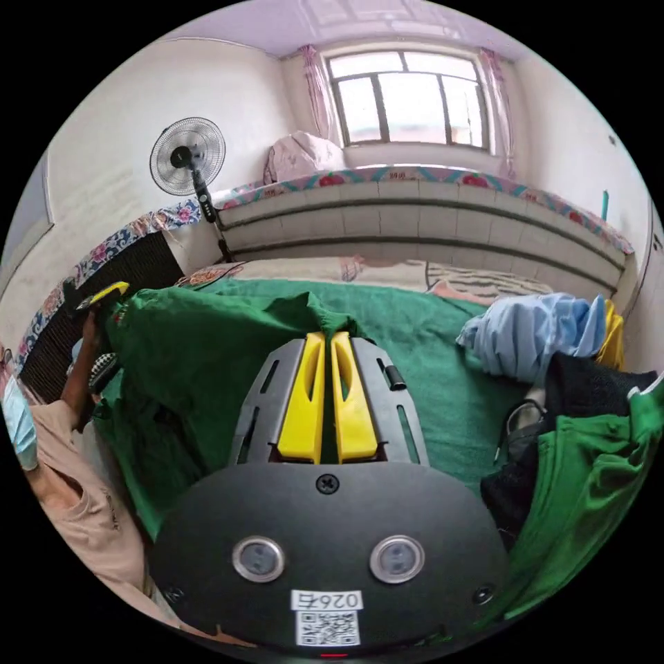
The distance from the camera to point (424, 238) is 110.2 cm.
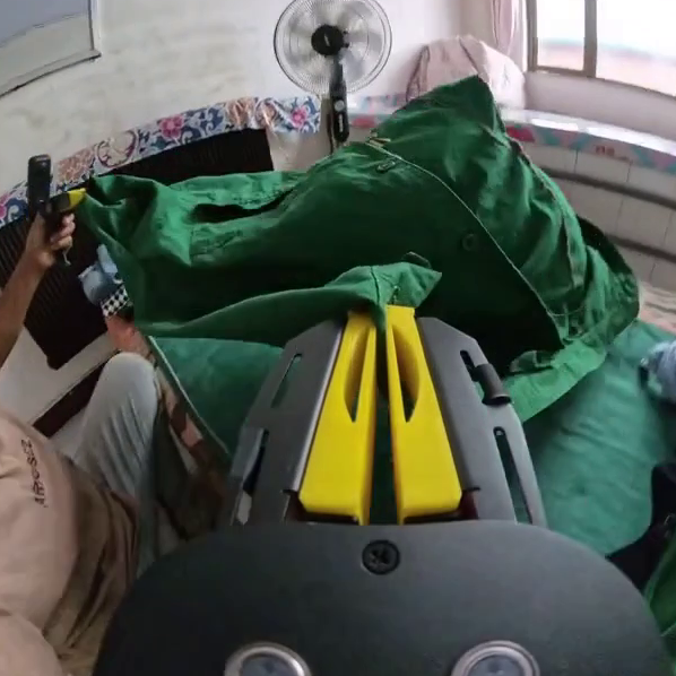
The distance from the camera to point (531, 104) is 234.7 cm.
